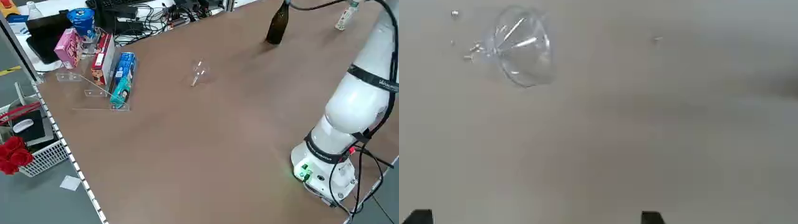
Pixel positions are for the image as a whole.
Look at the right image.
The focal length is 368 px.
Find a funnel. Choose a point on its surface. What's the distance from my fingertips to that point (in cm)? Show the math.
Where the fingertips would meet: pixel (539, 217), depth ≈ 15.6 cm
Funnel: pixel (520, 45), depth ≈ 55.4 cm
Forward = object depth - fingertip depth = 55.4 - 15.6 = 39.8 cm
Right of the fingertips ≈ -4.9 cm
Down from the fingertips ≈ -13.1 cm
Straight-line distance = √(forward² + right² + down²) = √(39.8² + (-4.9)² + (-13.1)²) = 42.2 cm
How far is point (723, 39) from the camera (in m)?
0.544
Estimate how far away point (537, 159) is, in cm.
60.4
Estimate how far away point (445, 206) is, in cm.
63.3
